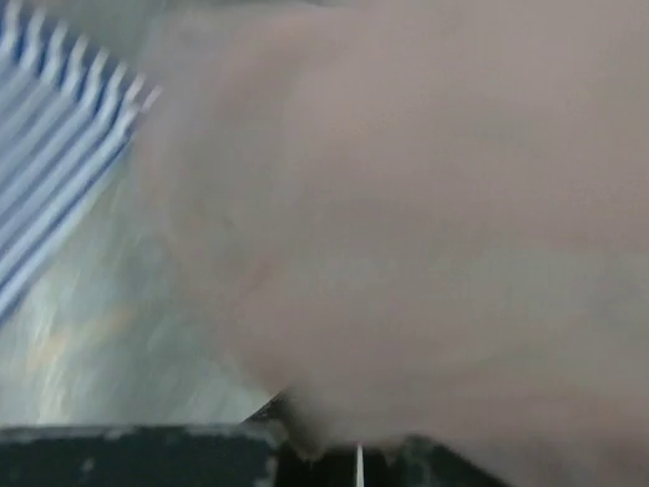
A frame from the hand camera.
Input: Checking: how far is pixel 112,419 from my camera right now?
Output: 0.303 meters.
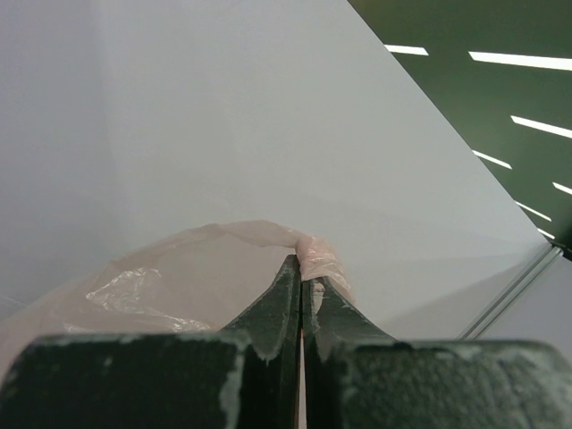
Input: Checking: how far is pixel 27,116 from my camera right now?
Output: 0.536 meters.
